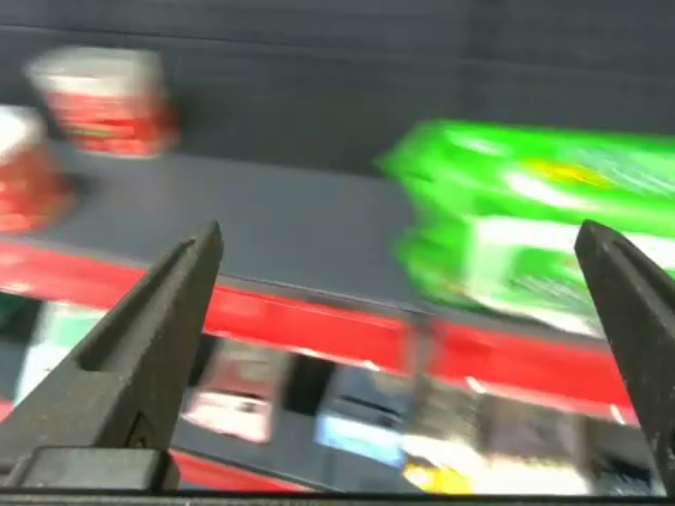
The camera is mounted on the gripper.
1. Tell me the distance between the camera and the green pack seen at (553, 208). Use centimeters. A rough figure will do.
About 21 centimeters from the camera.
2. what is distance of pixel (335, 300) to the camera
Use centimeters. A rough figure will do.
31 centimeters.
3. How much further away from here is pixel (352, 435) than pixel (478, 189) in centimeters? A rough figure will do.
Just about 43 centimeters.
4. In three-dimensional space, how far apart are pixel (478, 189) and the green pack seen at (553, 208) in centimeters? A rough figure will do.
Close to 4 centimeters.
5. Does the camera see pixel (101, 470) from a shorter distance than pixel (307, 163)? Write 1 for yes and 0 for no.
1
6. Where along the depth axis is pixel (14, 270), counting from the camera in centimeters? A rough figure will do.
The camera is 38 centimeters from pixel (14, 270).
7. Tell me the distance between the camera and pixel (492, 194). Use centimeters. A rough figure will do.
Roughly 22 centimeters from the viewpoint.
